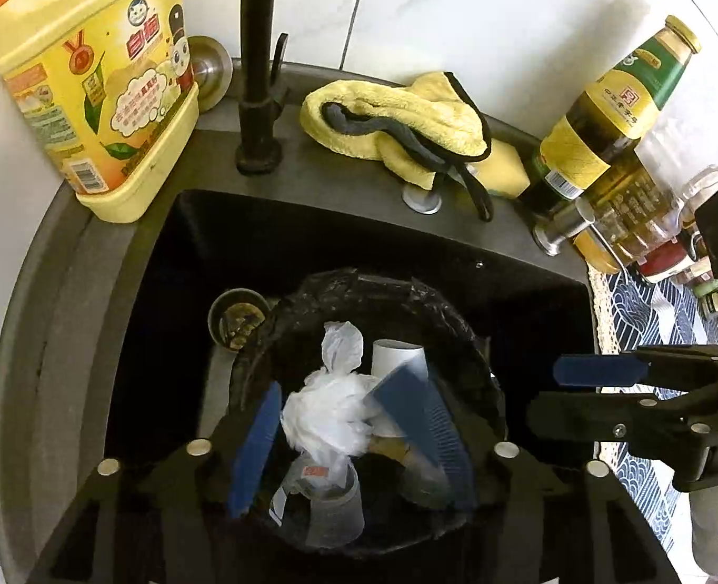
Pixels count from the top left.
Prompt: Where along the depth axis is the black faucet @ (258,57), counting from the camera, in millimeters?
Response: 148 mm

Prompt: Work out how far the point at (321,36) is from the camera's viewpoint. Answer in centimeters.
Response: 22.6 cm

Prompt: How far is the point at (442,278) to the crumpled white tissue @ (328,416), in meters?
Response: 0.168 m

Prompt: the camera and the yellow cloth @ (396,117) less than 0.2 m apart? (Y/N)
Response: N

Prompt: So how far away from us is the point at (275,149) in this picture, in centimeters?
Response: 25.0 cm

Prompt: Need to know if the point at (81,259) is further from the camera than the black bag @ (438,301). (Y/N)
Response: N

